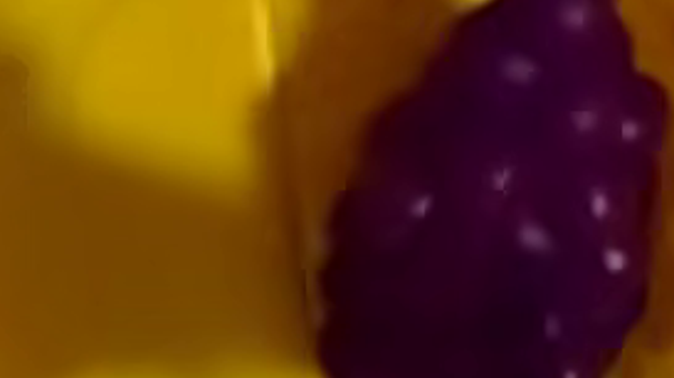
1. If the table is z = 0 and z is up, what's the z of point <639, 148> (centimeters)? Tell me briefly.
Its height is 4.3 centimeters.
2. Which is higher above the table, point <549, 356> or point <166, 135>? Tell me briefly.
Point <549, 356> is higher.
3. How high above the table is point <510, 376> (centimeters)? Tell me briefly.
Its height is 5.1 centimeters.
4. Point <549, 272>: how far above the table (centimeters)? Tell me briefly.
It's 5.1 centimeters up.
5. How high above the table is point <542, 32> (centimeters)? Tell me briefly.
Its height is 4.0 centimeters.
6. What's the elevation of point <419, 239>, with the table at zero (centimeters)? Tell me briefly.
It's 5.1 centimeters up.
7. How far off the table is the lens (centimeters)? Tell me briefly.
It's 22.2 centimeters up.
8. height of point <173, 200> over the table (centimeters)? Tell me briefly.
It's 0.0 centimeters up.
